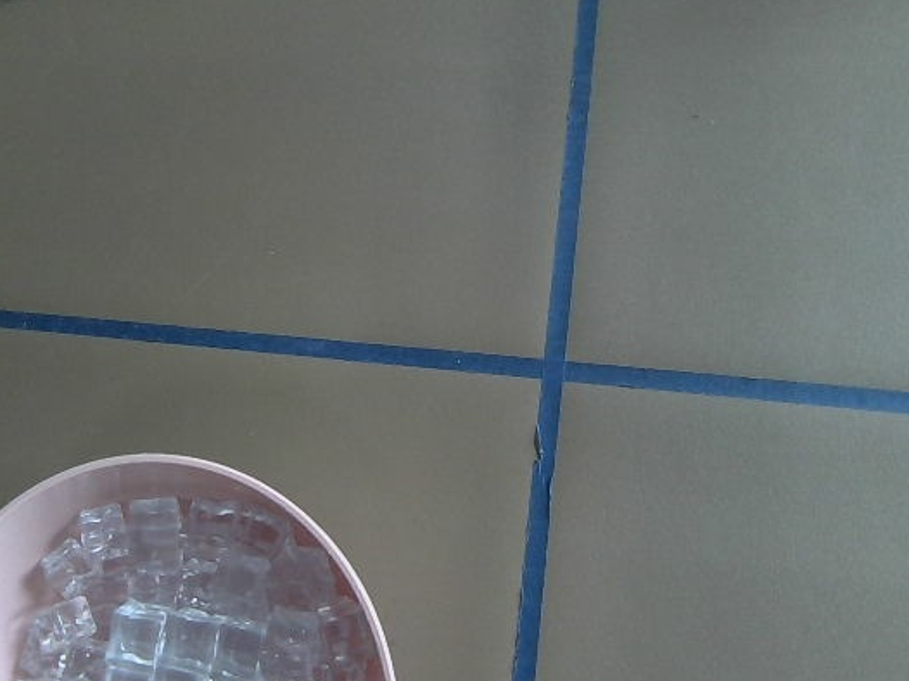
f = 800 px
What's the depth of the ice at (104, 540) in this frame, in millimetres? 362 mm
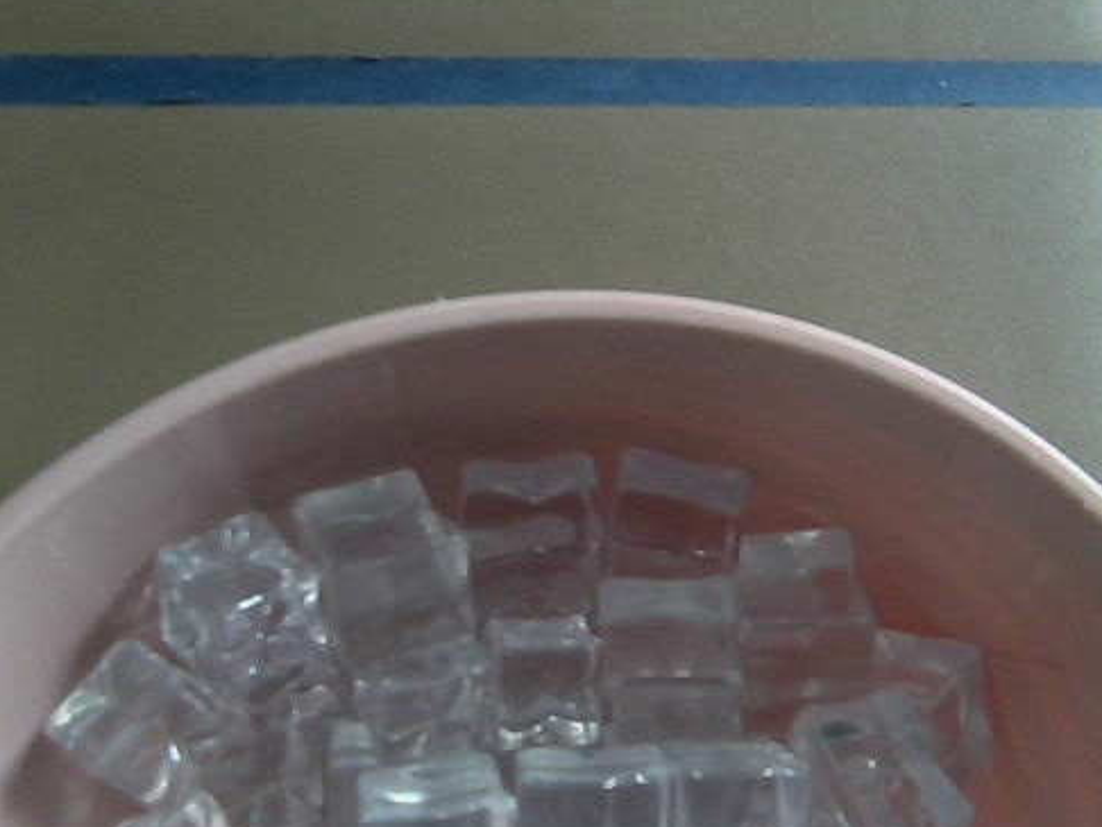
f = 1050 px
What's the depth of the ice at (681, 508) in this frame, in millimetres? 180 mm
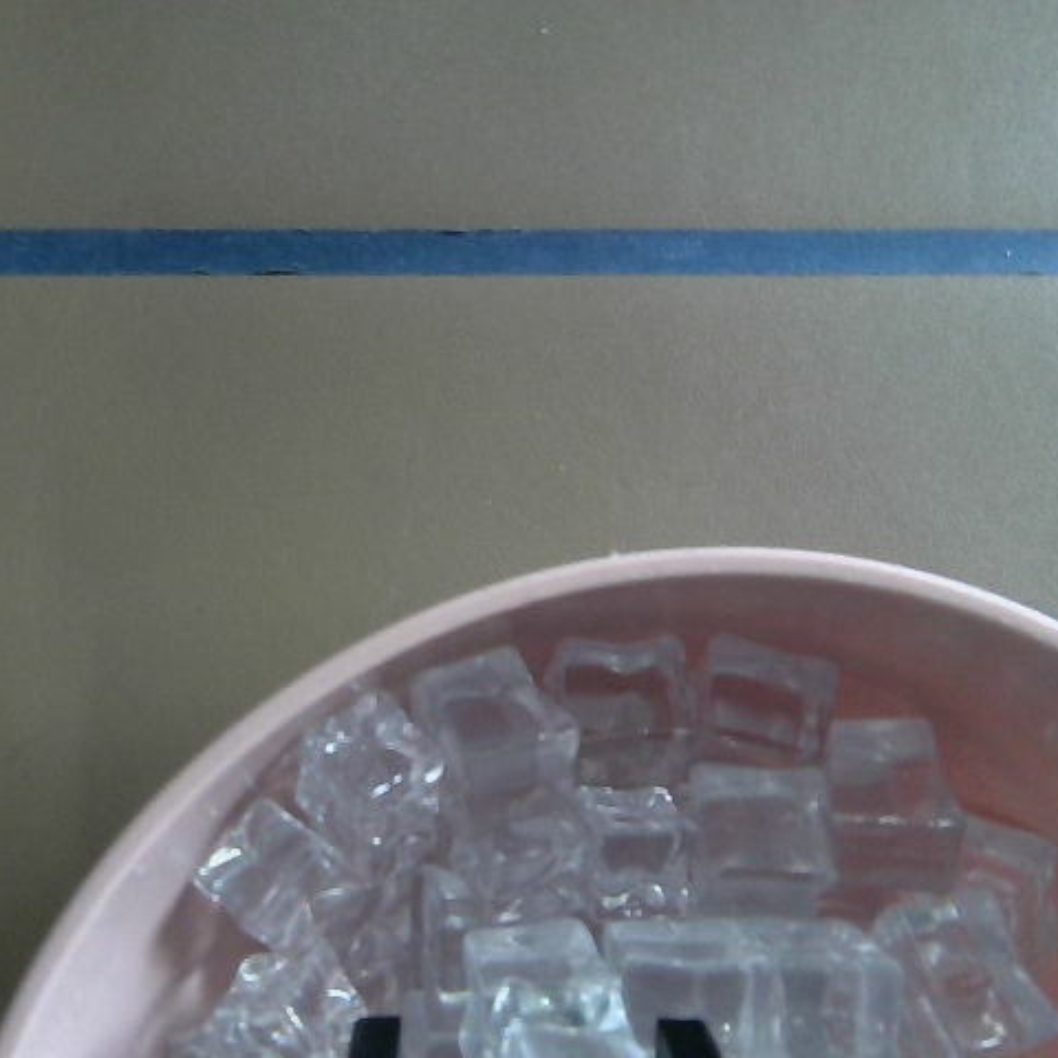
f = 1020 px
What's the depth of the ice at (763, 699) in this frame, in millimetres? 183 mm
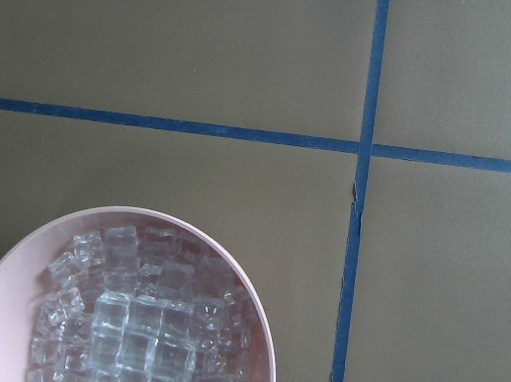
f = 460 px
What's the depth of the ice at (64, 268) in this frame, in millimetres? 333 mm
